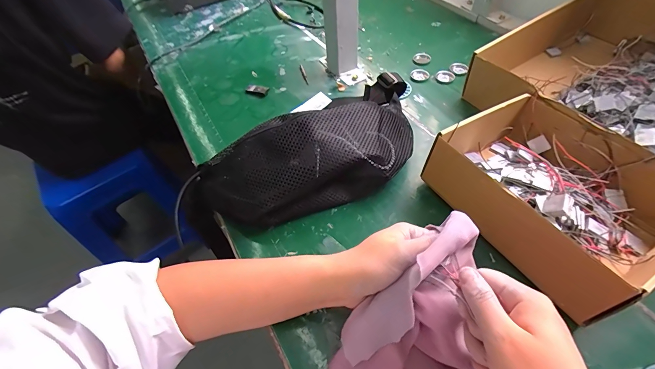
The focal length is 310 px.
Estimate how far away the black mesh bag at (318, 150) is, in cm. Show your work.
Endpoints: (202, 202), (407, 118)
Actual span: about 27.3 cm
Apparent span = sqrt((407 - 202)^2 + (202 - 118)^2) = 222 px
Distance from the camera = focal length * actual span / apparent span = 310 * 27.3 / 222 = 38.1 cm
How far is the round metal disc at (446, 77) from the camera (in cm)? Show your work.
Endpoints: (435, 75), (455, 78)
Actual span: about 3.5 cm
Apparent span = sqrt((455 - 435)^2 + (78 - 75)^2) = 20 px
Distance from the camera = focal length * actual span / apparent span = 310 * 3.5 / 20 = 54.2 cm
